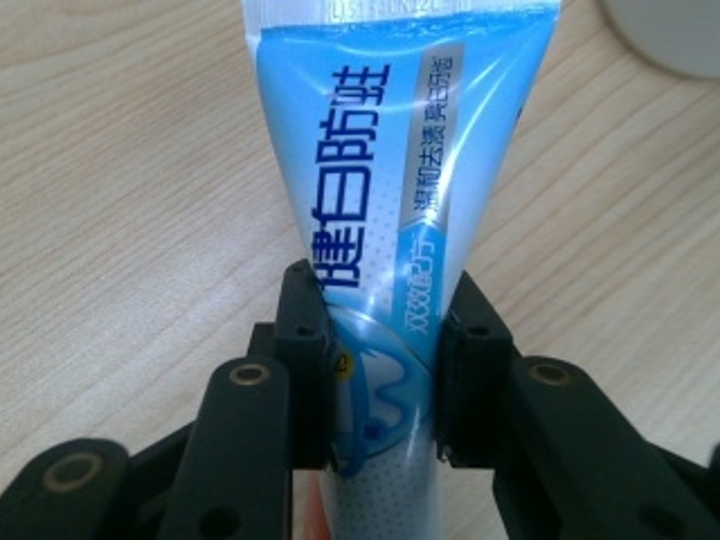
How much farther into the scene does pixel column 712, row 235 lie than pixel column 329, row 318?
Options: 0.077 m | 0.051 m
0.077 m
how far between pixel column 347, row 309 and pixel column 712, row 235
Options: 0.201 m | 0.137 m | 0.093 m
0.137 m
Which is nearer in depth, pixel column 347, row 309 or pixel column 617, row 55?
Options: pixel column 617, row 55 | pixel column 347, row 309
pixel column 347, row 309
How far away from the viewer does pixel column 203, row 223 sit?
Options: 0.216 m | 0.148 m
0.148 m
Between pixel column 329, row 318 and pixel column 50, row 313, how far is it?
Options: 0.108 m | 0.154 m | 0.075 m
0.108 m
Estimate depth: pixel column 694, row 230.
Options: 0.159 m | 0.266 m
0.159 m
